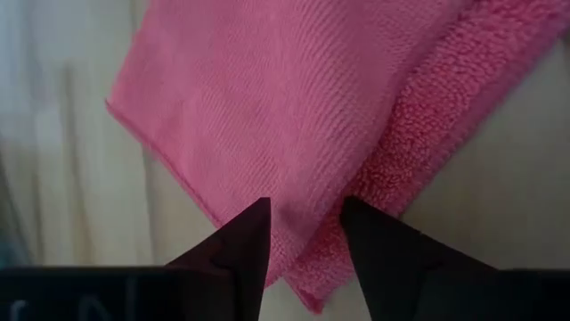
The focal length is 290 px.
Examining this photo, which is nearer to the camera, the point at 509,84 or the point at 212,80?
the point at 509,84

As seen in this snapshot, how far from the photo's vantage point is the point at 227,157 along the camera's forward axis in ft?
0.417

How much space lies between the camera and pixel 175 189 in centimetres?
14.6

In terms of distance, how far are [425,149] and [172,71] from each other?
4.55 inches

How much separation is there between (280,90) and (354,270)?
2.80 inches

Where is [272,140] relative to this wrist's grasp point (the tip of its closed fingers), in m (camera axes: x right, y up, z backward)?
(-0.016, 0.028, -0.006)

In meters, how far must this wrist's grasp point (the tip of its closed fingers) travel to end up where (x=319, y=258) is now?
0.018

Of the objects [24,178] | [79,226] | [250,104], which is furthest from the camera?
[24,178]

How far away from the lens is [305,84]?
0.096m

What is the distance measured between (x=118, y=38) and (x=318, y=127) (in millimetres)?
134

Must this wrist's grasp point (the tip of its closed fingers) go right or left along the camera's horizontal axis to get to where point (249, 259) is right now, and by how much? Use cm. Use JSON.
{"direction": "left", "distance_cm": 1.9}

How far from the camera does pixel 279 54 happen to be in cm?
10.4

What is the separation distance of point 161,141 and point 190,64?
0.041 m

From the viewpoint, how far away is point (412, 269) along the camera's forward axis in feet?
0.206

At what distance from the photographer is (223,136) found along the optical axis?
12.7 cm

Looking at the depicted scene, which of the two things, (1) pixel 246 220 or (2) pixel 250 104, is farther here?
(2) pixel 250 104

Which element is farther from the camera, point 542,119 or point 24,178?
point 24,178

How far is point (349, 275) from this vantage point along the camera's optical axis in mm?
108

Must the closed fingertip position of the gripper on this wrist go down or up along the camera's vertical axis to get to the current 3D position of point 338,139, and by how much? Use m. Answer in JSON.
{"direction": "up", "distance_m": 0.027}

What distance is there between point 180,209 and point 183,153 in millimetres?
29

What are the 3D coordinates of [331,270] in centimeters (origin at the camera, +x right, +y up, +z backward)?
(1.7, -4.1, -11.0)

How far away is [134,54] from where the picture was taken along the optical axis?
0.147 m

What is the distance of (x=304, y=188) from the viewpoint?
10.2 centimetres

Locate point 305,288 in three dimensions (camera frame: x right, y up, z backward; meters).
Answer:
(0.007, -0.050, -0.115)

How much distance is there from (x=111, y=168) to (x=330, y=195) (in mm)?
136

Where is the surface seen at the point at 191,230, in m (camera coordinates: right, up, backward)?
(-0.048, -0.033, -0.143)

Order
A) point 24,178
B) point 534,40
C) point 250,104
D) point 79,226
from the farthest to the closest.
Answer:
1. point 24,178
2. point 79,226
3. point 250,104
4. point 534,40
